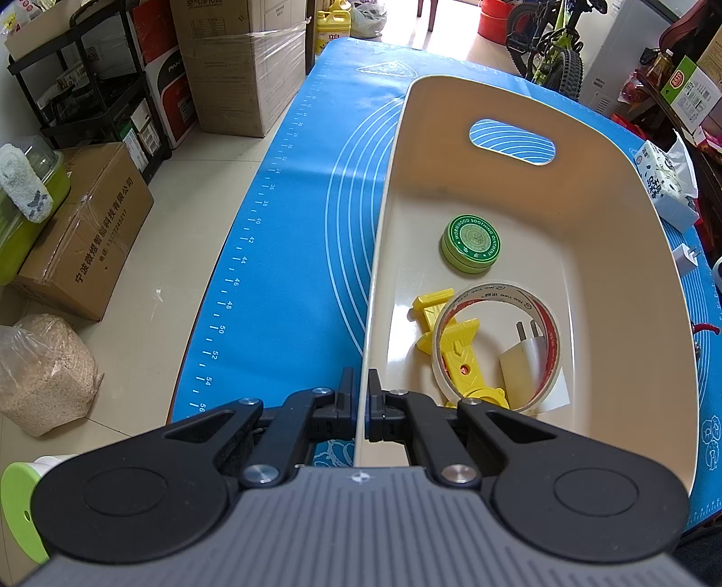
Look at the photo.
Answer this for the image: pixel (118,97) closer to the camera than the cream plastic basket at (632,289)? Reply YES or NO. NO
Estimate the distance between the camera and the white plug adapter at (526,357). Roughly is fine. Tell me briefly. Around 0.20 m.
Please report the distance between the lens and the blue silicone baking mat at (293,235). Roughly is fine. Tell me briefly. Maybe 0.27 m.
